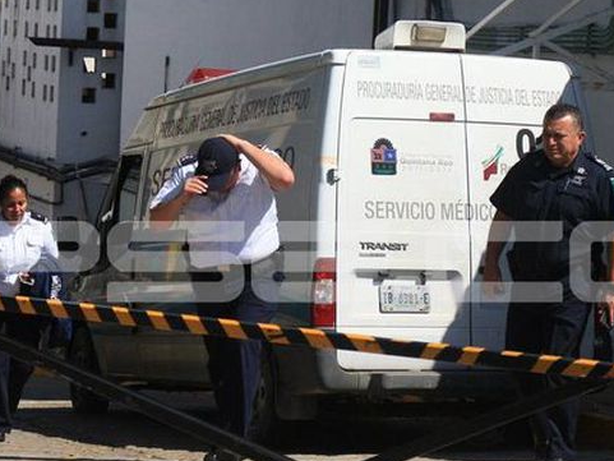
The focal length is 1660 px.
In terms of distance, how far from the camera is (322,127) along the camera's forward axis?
8.45 m

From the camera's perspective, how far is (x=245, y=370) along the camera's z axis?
793 cm

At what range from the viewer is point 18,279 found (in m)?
9.25

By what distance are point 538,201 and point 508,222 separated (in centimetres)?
23

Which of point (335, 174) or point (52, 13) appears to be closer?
point (335, 174)

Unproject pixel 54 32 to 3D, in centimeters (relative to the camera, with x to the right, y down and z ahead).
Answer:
(-345, -270, 2255)

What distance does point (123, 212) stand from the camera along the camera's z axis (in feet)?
34.9

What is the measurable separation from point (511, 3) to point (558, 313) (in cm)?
591

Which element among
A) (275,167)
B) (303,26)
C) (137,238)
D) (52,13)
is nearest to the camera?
(275,167)

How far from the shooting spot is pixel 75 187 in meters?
22.1

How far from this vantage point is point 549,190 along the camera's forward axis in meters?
7.88

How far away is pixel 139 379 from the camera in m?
10.5

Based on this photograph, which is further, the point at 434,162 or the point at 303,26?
the point at 303,26

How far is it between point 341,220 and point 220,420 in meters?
1.19

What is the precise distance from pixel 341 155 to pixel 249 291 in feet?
3.09

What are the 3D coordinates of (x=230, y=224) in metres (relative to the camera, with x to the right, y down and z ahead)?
(-0.37, -0.03, 8.08)

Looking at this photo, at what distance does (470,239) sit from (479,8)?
253 inches

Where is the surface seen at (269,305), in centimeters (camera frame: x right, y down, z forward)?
(-18, 37, 816)

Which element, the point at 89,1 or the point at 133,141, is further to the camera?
the point at 89,1

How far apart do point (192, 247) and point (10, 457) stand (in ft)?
4.88

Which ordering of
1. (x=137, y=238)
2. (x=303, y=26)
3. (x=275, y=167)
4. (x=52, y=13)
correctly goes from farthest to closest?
(x=52, y=13) → (x=303, y=26) → (x=137, y=238) → (x=275, y=167)

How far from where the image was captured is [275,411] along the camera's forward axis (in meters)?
8.82

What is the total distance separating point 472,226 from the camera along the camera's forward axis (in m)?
8.69
